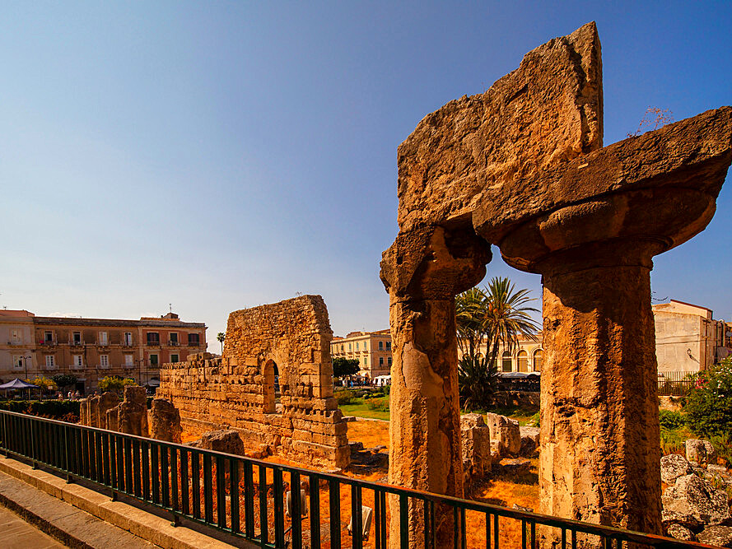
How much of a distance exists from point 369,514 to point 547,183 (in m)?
5.25

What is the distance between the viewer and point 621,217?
8.42 ft

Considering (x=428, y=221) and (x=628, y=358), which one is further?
(x=428, y=221)

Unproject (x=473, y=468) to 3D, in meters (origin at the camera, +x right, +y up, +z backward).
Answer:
(2.25, -4.10, -8.36)

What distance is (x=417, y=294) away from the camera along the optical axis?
4103 mm

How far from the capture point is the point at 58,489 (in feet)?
14.7

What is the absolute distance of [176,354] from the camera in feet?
138

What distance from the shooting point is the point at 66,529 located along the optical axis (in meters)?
3.67

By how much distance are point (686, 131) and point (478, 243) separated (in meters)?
2.04

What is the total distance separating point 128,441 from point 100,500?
663 millimetres

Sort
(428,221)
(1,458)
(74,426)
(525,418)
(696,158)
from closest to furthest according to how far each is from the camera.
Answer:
(696,158) < (428,221) < (74,426) < (1,458) < (525,418)

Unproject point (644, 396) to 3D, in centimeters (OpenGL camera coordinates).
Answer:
(190, -83, -271)

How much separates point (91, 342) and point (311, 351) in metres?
37.5

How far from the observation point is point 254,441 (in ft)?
41.0

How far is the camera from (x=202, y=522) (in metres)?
3.33

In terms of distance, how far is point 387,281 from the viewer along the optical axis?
14.2ft

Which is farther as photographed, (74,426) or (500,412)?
(500,412)

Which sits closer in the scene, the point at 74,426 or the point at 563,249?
the point at 563,249

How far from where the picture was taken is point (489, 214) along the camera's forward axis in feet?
10.6

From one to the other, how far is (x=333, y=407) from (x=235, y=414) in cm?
495

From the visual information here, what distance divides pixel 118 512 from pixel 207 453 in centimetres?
135

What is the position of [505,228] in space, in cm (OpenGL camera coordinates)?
(111, 37, -315)

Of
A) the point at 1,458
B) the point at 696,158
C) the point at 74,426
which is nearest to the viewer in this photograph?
the point at 696,158
